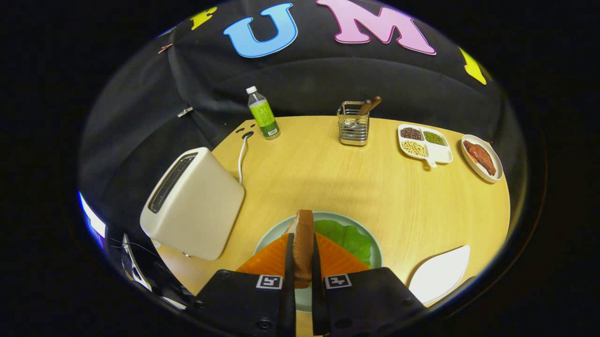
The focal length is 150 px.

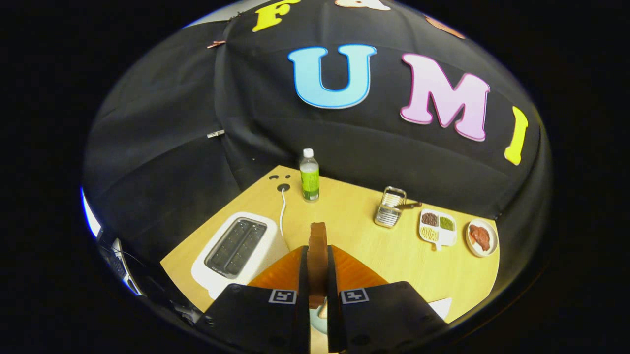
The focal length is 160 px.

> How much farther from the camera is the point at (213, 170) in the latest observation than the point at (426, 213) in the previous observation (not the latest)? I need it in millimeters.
590
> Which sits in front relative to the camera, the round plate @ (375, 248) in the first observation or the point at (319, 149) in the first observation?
round plate @ (375, 248) in the first observation
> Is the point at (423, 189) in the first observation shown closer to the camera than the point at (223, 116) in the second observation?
yep
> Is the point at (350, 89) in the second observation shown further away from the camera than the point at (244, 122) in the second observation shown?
nope
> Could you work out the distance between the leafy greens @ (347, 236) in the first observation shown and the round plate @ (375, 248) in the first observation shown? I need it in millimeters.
50
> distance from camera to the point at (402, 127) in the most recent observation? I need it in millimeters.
501
